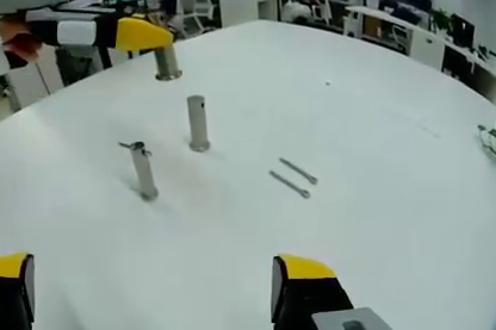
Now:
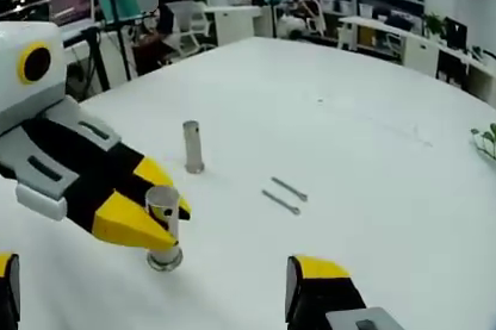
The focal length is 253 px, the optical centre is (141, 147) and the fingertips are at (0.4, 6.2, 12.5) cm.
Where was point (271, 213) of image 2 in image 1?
[279, 195]
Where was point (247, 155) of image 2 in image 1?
[254, 134]
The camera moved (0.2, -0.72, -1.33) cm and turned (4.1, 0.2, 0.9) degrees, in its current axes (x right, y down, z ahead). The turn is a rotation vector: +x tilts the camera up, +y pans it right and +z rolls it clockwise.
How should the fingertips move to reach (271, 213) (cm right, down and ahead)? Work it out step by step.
In image 1: (279, 195)
Lens distortion: significant, but it mostly cancels in the depth
Corrected for the turn = (279, 195) rotated by (-4.1, -0.2, -0.9) degrees = (281, 212)
Disparity in x = 281 - 271 = 10 px
Pixels from centre = 281 - 141 = 140 px
Depth = (focal length * move right - pixels from centre * move ahead) / disparity = (253 * 0.2 - 140 * (-1.33)) / 10 = (50.6 - (-186.2)) / 10 = 236.8 / 10 = 23.7 cm
Right of the camera ≈ 13.9 cm
Down from the camera ≈ 7.0 cm
From the fingertips = (right, down, depth) - fingertips = (13.9, 7.0, 23.7) - (0.4, 6.2, 12.5) = (13.5, 0.8, 11.2) cm
Is that point where the fingertips would close? no
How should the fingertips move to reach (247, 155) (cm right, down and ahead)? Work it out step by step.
In image 1: (254, 134)
Lens distortion: small
Corrected for the turn = (254, 134) rotated by (-4.1, -0.2, -0.9) degrees = (253, 150)
Disparity in x = 253 - 247 = 6 px, too small to triangulate
Estimated depth ≈ 32.0 cm
Right of the camera ≈ 14.3 cm
Down from the camera ≈ 1.1 cm
From the fingertips = (right, down, depth) - fingertips = (14.3, 1.1, 32.0) - (0.4, 6.2, 12.5) = (13.9, -5.1, 19.5) cm
Is that point where the fingertips would close? no
